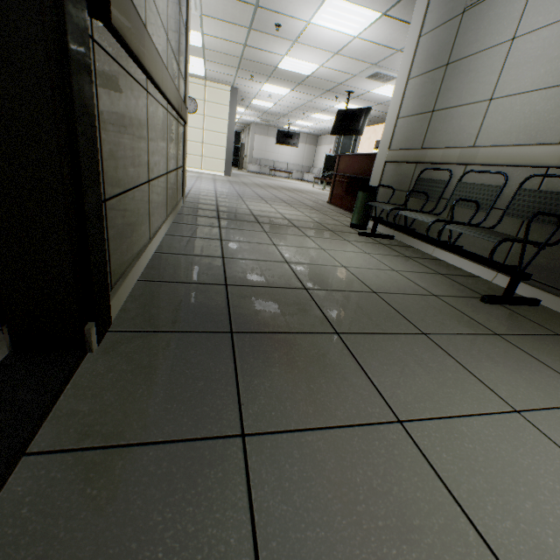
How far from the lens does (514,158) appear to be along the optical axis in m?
2.47

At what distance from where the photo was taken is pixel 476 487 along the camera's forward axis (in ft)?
2.38

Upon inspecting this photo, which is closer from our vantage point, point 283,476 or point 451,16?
point 283,476

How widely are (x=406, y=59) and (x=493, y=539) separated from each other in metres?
5.19

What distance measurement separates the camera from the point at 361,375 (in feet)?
3.52

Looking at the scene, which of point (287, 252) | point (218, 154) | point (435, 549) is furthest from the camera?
point (218, 154)

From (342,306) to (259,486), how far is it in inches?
43.6

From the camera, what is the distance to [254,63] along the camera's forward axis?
7957 millimetres

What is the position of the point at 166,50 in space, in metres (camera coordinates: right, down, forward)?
(-0.86, -1.74, 2.12)

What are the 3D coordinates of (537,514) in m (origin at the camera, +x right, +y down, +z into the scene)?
(0.63, 0.58, 0.69)

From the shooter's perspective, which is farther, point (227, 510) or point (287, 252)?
point (287, 252)

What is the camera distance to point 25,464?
0.62 m

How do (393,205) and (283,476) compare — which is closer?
(283,476)

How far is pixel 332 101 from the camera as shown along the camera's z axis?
10539mm

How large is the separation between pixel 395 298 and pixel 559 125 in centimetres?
199

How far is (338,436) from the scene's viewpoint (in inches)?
31.8

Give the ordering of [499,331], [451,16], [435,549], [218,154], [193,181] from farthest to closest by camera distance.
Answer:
[218,154]
[193,181]
[451,16]
[499,331]
[435,549]

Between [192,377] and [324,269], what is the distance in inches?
59.1

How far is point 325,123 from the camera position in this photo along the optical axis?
1543 cm

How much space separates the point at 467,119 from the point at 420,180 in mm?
753

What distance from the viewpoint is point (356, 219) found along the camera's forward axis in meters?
4.24

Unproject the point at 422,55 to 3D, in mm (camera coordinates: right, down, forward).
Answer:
(1897, -2995, 3736)

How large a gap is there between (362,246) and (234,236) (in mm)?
1475
